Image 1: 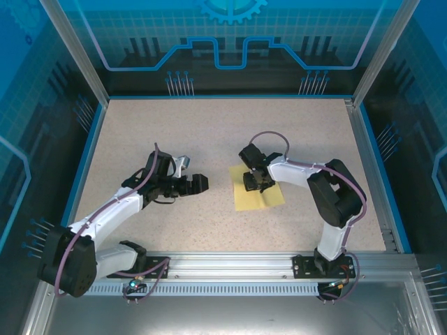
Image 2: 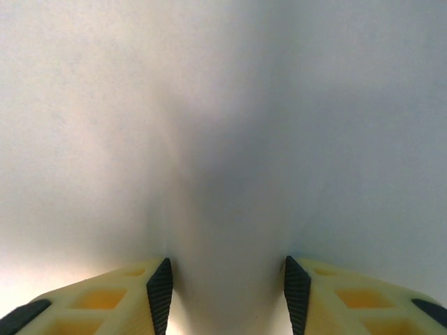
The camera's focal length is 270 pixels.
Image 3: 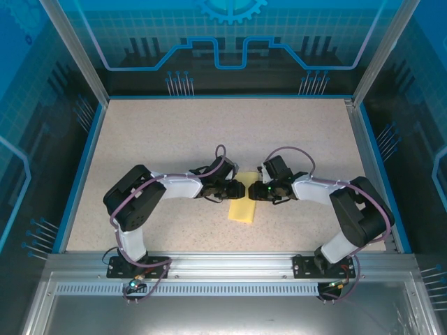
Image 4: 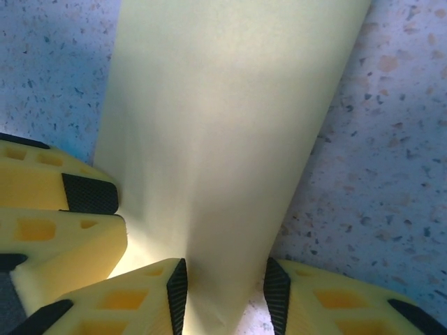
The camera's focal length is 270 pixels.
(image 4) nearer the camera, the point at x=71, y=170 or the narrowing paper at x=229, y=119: the narrowing paper at x=229, y=119
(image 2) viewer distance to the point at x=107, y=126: 8.6 cm
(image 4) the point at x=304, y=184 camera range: 8.4 cm
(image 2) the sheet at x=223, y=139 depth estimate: 8.7 cm
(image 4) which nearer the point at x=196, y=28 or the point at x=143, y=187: the point at x=196, y=28
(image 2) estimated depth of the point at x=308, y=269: 7.8 cm
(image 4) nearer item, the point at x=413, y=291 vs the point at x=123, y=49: the point at x=413, y=291
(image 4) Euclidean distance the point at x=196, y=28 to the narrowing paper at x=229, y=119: 3.4 cm
